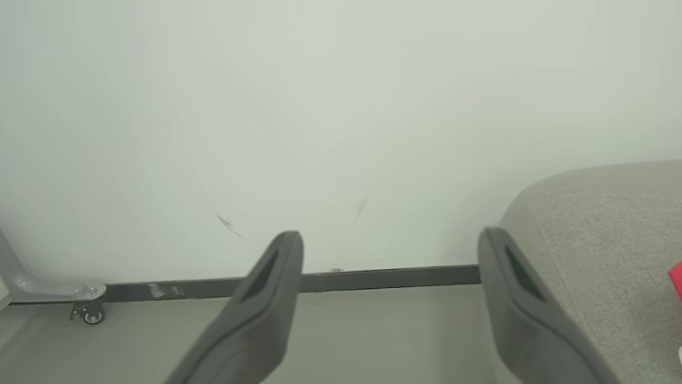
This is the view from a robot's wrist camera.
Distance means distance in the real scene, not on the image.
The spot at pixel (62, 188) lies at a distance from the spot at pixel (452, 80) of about 71.5 cm.
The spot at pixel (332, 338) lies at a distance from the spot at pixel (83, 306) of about 51.3 cm.
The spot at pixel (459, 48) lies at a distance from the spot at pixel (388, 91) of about 11.9 cm.
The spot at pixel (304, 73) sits 69.4 cm from the camera.
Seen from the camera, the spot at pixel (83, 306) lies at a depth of 89.7 cm.
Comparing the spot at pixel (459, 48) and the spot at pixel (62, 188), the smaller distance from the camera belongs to the spot at pixel (459, 48).
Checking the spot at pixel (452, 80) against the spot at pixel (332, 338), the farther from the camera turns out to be the spot at pixel (332, 338).
